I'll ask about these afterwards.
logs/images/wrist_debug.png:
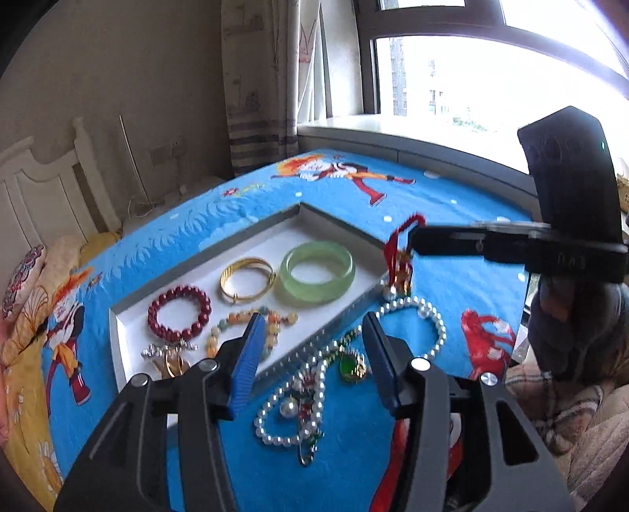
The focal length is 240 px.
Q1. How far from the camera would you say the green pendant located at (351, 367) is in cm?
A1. Approximately 17.7 cm.

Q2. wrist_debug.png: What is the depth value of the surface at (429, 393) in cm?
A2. Approximately 6.0 cm.

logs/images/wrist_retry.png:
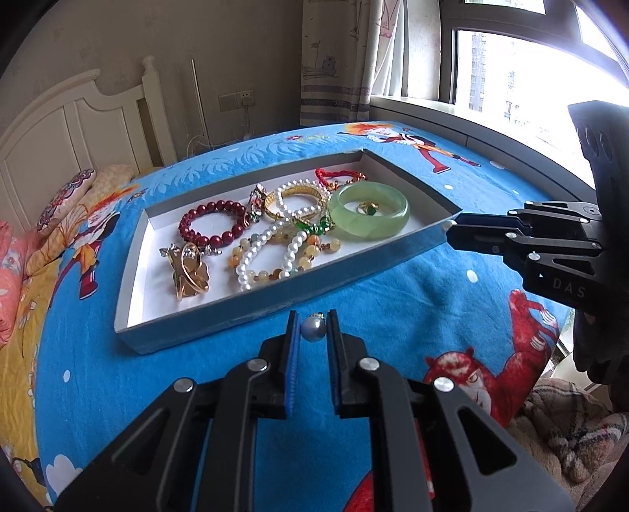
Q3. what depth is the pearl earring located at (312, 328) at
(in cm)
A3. Approximately 12.1 cm.

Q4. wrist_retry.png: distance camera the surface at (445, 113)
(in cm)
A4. Approximately 46.6 cm.

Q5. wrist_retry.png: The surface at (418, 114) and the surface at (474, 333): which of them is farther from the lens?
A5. The surface at (418, 114).

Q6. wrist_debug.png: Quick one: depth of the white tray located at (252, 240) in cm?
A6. Approximately 30.7 cm.

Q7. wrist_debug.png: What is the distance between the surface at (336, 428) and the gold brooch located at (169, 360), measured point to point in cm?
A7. Approximately 14.6 cm.

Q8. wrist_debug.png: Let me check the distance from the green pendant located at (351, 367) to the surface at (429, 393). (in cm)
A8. Approximately 12.5 cm.

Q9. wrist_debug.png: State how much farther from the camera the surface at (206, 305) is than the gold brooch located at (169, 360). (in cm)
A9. Approximately 6.0 cm.

